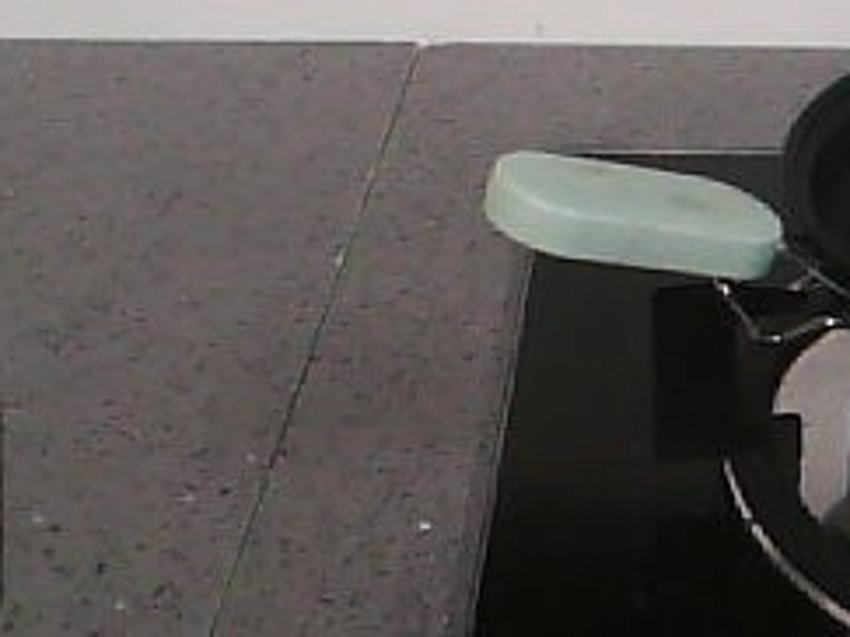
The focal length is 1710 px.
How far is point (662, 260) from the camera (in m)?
0.35
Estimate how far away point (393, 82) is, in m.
0.67
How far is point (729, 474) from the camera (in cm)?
42.7
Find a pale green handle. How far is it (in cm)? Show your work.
Pixel: (561, 204)
Edge pixels: (488, 195), (782, 237)
Span in the image = sqrt((782 - 488)**2 + (237 - 195)**2) = 297 px
True span ~ 6.3 cm
Depth = focal length * true span / span in the image = 1710 * 6.3 / 297 = 36.3 cm
